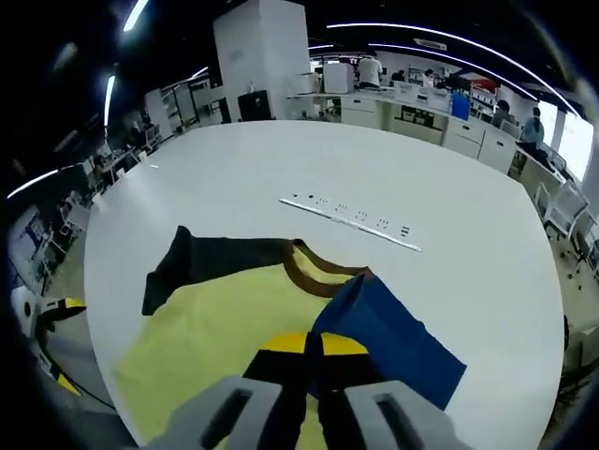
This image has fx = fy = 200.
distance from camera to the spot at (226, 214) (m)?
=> 0.401 m
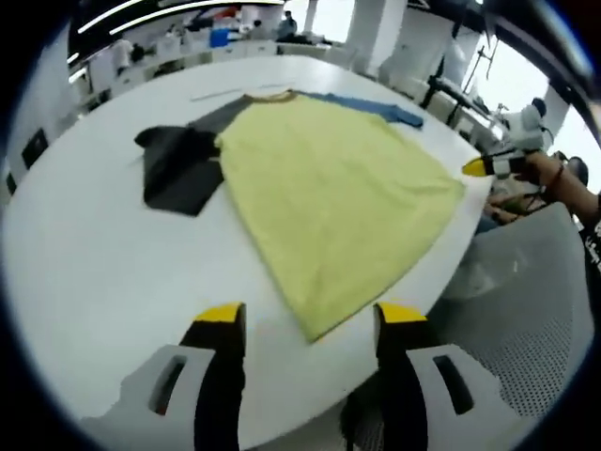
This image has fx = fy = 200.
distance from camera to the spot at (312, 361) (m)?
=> 0.121 m
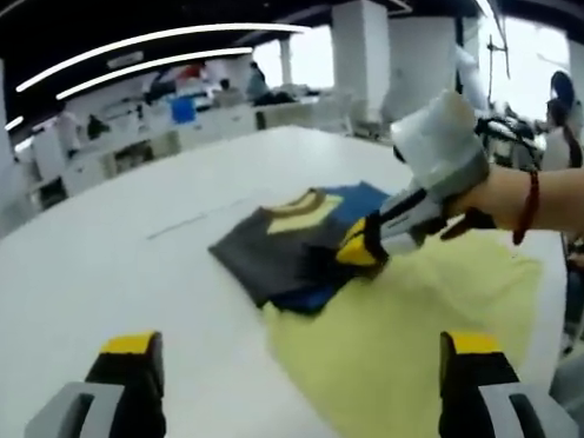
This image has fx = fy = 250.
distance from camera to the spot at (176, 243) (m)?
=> 0.379 m
